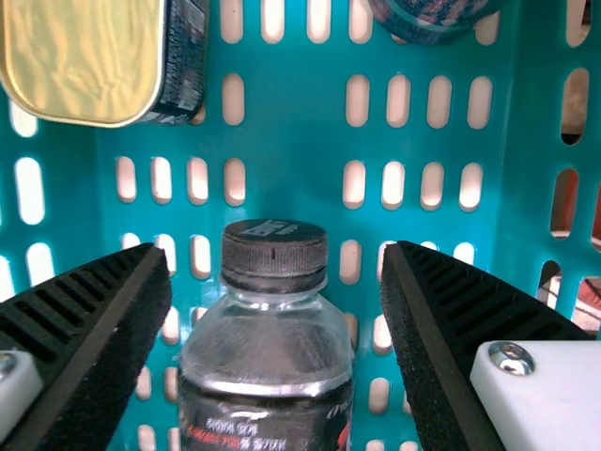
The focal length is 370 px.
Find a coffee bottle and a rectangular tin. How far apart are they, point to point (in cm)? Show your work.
Coffee bottle: at (269, 361), depth ~ 11.9 cm
Rectangular tin: at (80, 57), depth ~ 11.8 cm
Gap in the image plane ~ 11.6 cm
Depth gap = 11.9 - 11.8 = 0.1 cm
Straight-line distance = sqrt(gap in the image plane**2 + depth gap**2) = sqrt(11.6**2 + 0.1**2) = 11.6 cm
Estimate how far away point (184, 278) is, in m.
0.183
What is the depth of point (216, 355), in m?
0.123
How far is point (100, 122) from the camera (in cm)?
12.0
